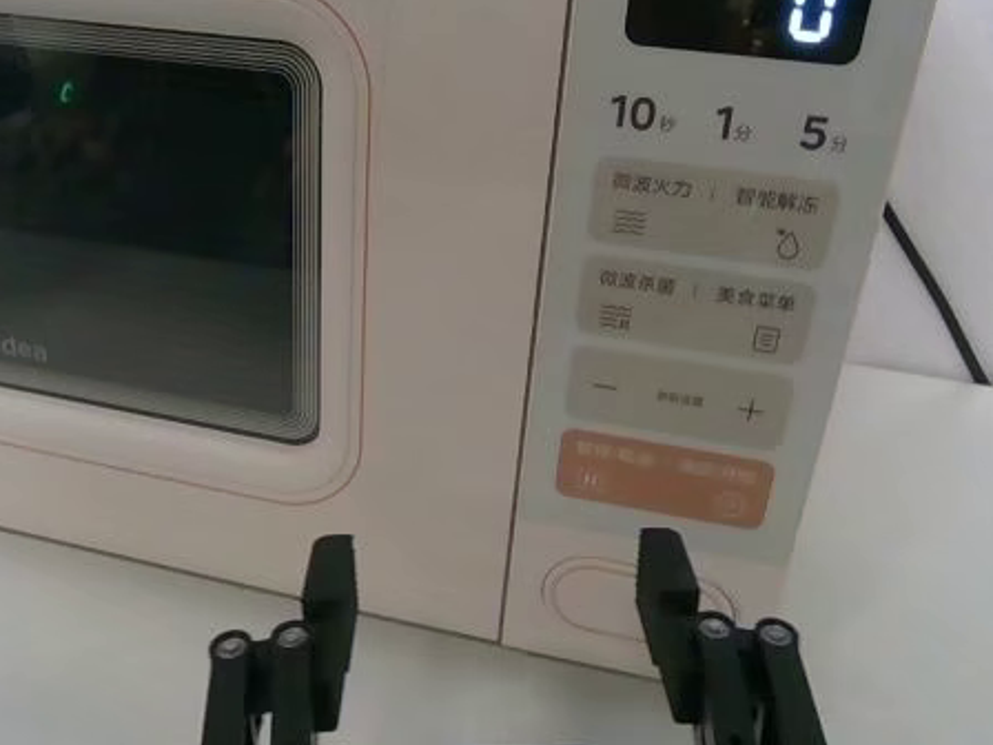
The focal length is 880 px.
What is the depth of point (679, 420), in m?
0.240
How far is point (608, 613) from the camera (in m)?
0.269
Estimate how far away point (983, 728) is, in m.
0.287
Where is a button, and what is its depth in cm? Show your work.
Location: (710, 402)
Endpoints: (571, 381), (785, 414)
Size in pixels = √((785 - 571)² + (414 - 381)²) = 217 px
Real size ≈ 5.8 cm
Distance from the camera = focal length × real size / size in pixels = 880 × 5.8 / 217 = 23.5 cm
